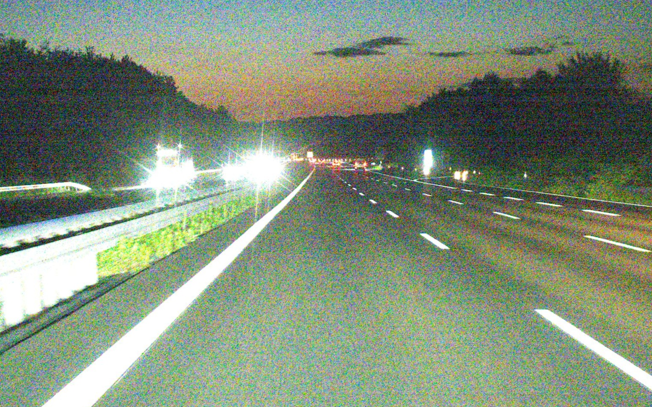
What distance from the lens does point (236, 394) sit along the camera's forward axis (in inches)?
384

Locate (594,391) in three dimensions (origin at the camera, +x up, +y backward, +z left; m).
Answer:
(-1.29, -10.10, -1.85)

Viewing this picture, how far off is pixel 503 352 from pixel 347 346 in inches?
52.1

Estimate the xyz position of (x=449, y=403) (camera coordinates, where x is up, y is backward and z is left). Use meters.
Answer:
(-1.30, -9.56, -0.80)

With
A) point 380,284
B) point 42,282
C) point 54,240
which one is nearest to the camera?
point 42,282

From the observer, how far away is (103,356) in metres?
11.8

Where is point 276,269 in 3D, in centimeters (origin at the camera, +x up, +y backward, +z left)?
(-97, -2157, 72)

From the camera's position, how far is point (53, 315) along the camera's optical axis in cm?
1562

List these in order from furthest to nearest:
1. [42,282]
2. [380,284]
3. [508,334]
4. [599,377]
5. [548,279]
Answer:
[548,279], [380,284], [42,282], [508,334], [599,377]

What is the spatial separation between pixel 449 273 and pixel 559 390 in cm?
1078

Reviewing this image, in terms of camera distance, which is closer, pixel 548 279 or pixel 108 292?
pixel 108 292

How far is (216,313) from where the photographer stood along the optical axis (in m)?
15.2

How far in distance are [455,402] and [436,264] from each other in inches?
533

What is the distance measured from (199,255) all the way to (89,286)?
5.88m

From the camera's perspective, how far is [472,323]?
14.5 metres

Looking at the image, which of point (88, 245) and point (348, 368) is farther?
point (88, 245)

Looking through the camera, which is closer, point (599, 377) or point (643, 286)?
point (599, 377)

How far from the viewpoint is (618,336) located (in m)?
13.6

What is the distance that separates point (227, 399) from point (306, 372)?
1420 millimetres

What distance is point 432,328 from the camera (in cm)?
1394

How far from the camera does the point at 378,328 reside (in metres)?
13.9

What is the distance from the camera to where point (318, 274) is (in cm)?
2070

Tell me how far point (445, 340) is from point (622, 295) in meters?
5.22
